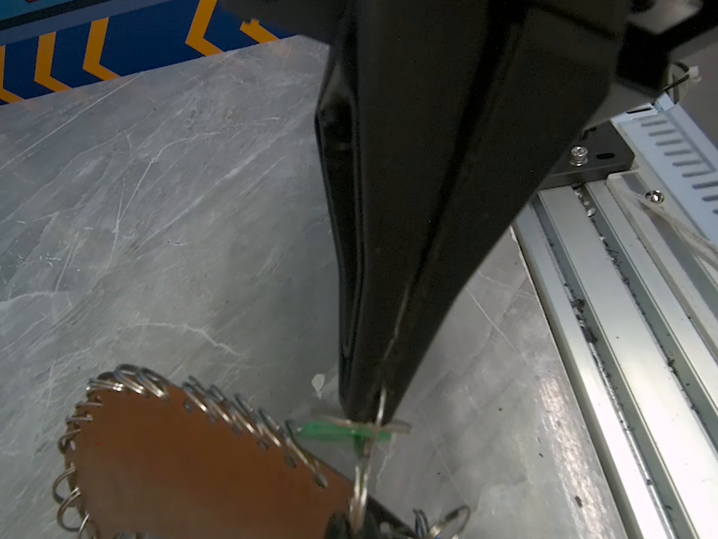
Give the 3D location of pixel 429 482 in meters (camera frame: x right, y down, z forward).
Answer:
(0.030, 0.087, 0.174)

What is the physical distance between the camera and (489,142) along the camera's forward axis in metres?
0.073

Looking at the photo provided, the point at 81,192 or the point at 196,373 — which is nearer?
the point at 196,373

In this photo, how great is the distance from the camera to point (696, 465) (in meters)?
0.164

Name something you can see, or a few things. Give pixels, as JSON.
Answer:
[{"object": "thin ring", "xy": [359, 487]}, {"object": "green key", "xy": [338, 431]}, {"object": "tan keyring", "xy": [224, 493]}]

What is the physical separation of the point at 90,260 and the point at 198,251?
93 mm

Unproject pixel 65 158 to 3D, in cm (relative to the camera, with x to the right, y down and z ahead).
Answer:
(-30.9, -10.7, 43.8)

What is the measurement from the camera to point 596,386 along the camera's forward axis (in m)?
0.191

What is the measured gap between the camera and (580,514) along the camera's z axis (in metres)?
0.158

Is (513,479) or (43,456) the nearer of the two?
(513,479)

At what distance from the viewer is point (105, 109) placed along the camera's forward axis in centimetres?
50.0

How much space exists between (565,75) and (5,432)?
308 mm

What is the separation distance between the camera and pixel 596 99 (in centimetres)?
7.2

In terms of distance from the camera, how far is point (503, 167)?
0.245 feet

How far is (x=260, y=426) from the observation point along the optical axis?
0.105 m

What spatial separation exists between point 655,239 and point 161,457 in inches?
10.38

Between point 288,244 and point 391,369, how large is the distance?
0.696ft

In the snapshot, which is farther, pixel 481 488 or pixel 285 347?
pixel 285 347
